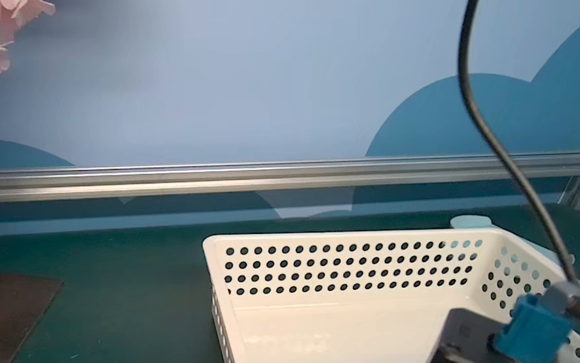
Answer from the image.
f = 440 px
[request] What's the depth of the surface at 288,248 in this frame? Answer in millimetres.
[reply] 463 mm
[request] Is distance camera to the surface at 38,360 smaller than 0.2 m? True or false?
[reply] False
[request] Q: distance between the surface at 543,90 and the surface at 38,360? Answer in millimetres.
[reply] 776 mm
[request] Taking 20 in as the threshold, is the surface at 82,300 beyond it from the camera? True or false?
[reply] False
